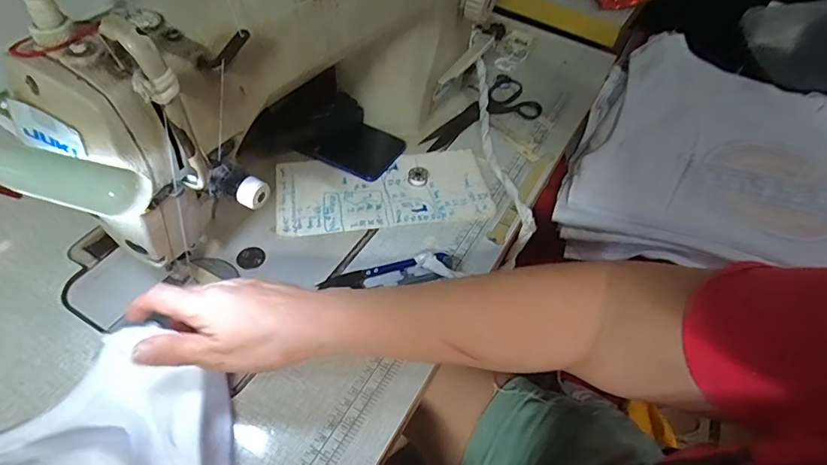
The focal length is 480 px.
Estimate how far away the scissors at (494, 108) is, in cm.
58.6
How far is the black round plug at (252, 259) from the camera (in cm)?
43.0
